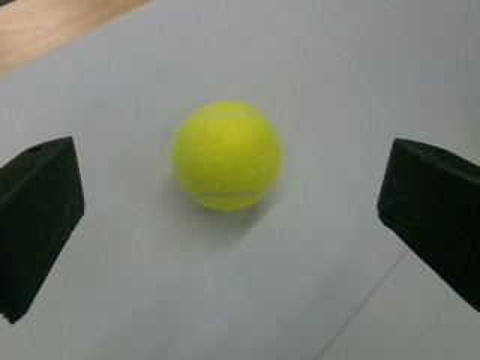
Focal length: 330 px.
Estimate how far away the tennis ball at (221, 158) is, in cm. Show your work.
True size ≈ 6.1 cm
Endpoints: (187, 193), (264, 117)
Apparent size = sqrt((264 - 187)^2 + (193 - 117)^2) = 108 px
Distance = focal length * true size / apparent size = 330 * 6.1 / 108 = 18.6 cm
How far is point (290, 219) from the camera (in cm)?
22.1
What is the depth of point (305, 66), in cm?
28.3
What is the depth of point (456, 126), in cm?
27.1
